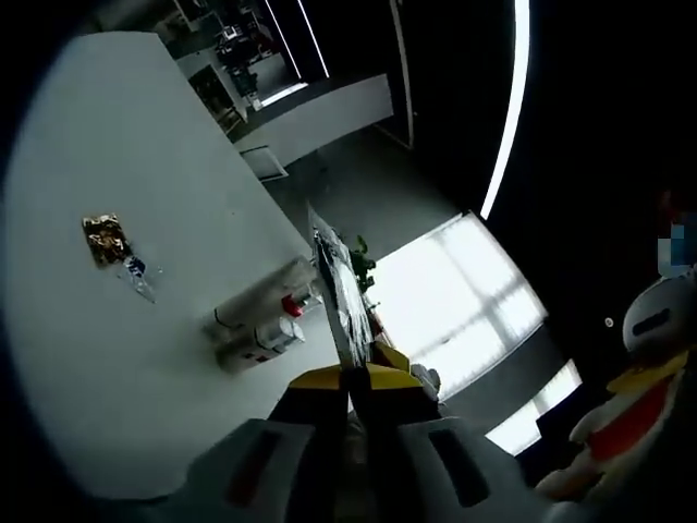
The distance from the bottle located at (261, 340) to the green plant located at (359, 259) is 35 inches.
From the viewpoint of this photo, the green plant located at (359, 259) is 45 inches away.
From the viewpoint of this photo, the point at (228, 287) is 16 inches away.
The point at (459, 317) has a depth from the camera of 93 inches.
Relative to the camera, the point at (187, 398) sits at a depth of 7 inches.
